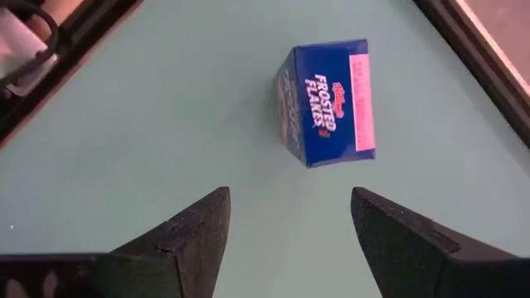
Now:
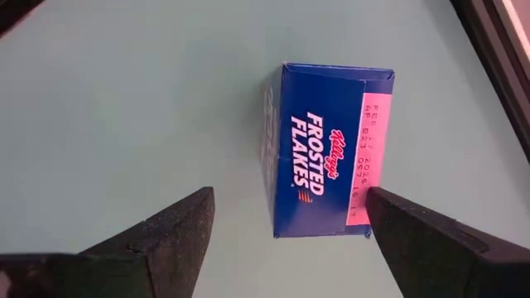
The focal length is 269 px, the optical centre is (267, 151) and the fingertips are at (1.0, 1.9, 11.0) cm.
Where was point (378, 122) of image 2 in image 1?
[363, 73]
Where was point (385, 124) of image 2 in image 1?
[368, 74]
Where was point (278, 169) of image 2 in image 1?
[302, 117]
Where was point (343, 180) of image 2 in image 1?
[347, 118]
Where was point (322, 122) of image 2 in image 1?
[326, 79]
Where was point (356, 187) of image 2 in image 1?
[358, 121]
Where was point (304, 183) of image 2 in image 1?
[321, 123]
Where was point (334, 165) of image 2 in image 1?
[340, 107]
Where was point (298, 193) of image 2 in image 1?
[318, 131]
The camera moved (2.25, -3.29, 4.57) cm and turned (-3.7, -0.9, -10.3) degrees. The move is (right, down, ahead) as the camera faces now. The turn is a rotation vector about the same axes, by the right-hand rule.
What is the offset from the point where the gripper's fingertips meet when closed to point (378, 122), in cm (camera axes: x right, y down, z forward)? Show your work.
Same point in image 1: (363, 73)
Lens distortion: small
Corrected for the turn = (363, 73) rotated by (3.7, 0.9, 10.3) degrees = (384, 73)
Parallax in y = 73 - 122 = -49 px
Pixels from centre = 73 - 151 = -78 px
Depth = (focal length * move down - pixels from centre * move ahead) / parallax = (269 * (-3.29) - (-78) * 4.57) / (-49) = (-885.01 - (-356.46)) / (-49) = -528.55 / (-49) = 10.8 cm
Right of the camera = (x - centre x) * depth / focal length = (378 - 267) * 10.8 / 269 = 4.5 cm
Down from the camera = (y - centre y) * depth / focal length = (122 - 151) * 10.8 / 269 = -1.2 cm
From the fingertips = (right, down, depth) - fingertips = (4.5, -1.2, 10.8) - (1.0, 1.9, 11.0) = (3.5, -3.1, -0.2) cm
Between the fingers? no
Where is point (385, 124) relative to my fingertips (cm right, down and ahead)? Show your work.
Same point in image 1: (368, 74)
Lens distortion: small
Corrected for the turn = (368, 74) rotated by (3.7, 0.9, 10.3) degrees = (389, 75)
Parallax in y = 75 - 124 = -49 px
Pixels from centre = 75 - 151 = -76 px
Depth = (focal length * move down - pixels from centre * move ahead) / parallax = (269 * (-3.29) - (-76) * 4.57) / (-49) = (-885.01 - (-347.32)) / (-49) = -537.69 / (-49) = 11.0 cm
Right of the camera = (x - centre x) * depth / focal length = (385 - 267) * 11.0 / 269 = 4.8 cm
Down from the camera = (y - centre y) * depth / focal length = (124 - 151) * 11.0 / 269 = -1.1 cm
From the fingertips = (right, down, depth) - fingertips = (4.8, -1.1, 11.0) - (1.0, 1.9, 11.0) = (3.8, -3.0, 0.0) cm
Between the fingers? no
